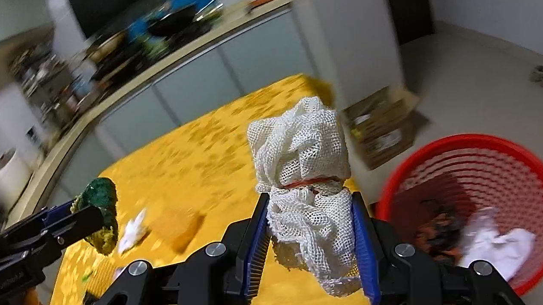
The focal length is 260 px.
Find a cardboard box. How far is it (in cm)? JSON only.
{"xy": [382, 121], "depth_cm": 108.0}
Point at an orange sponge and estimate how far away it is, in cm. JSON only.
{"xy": [180, 224], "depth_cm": 30.4}
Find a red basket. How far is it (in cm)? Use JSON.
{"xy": [484, 155], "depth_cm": 27.9}
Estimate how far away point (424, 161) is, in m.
0.297
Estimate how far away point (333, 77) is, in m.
1.135
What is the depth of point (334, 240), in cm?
9.8
